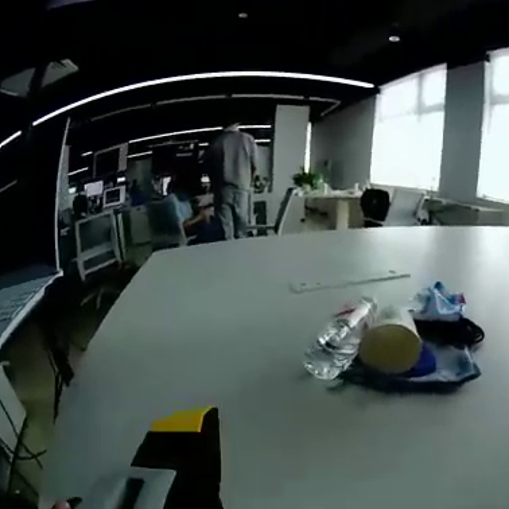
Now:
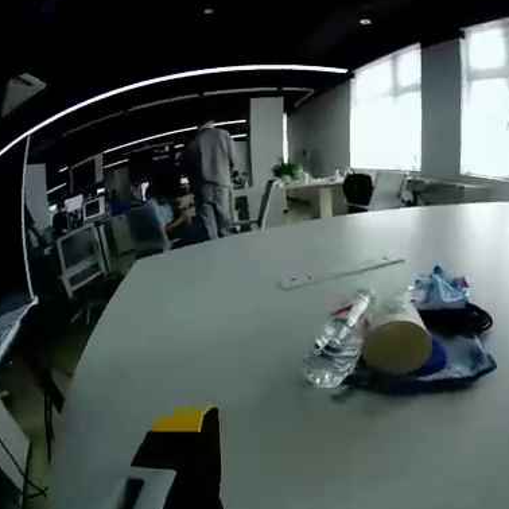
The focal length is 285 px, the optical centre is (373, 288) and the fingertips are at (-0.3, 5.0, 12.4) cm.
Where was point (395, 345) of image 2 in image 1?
[388, 346]
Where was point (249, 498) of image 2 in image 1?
[247, 488]
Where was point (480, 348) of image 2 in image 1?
[468, 357]
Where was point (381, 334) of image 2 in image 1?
[376, 335]
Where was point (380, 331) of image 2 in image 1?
[375, 333]
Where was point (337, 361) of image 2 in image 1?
[336, 357]
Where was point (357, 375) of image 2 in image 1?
[352, 370]
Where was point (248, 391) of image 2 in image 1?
[249, 383]
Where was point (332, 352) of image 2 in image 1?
[332, 349]
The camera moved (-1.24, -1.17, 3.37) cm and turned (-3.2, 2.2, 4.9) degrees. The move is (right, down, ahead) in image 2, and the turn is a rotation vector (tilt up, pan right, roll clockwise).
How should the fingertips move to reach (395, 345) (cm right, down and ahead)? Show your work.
In image 1: (388, 346)
Lens distortion: small
Without the rotation = (388, 346) rotated by (3.2, -2.2, -4.9) degrees = (381, 329)
Shift in y = 329 - 345 = -16 px
Pixels from centre = 329 - 288 = 41 px
Depth = (focal length · move down - pixels from centre · move ahead) / shift = (285 · (-1.17) - 41 · 3.37) / (-16) = (-333.45 - 138.17) / (-16) = -471.62 / (-16) = 29.5 cm
Right of the camera = (x - centre x) · depth / focal length = (395 - 373) · 29.5 / 285 = 2.3 cm
Down from the camera = (y - centre y) · depth / focal length = (345 - 288) · 29.5 / 285 = 5.9 cm
From the fingertips = (right, down, depth) - fingertips = (2.3, 5.9, 29.5) - (-0.3, 5.0, 12.4) = (2.6, 0.9, 17.1) cm
Between the fingers? no
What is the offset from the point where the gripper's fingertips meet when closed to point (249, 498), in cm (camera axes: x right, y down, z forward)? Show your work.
In image 1: (247, 488)
Lens distortion: too large to triangulate
Depth ≈ 17.2 cm
Right of the camera ≈ -10.3 cm
Down from the camera ≈ 17.5 cm
From the fingertips = (right, down, depth) - fingertips = (-10.3, 17.5, 17.2) - (-0.3, 5.0, 12.4) = (-10.0, 12.5, 4.8) cm
Between the fingers? no
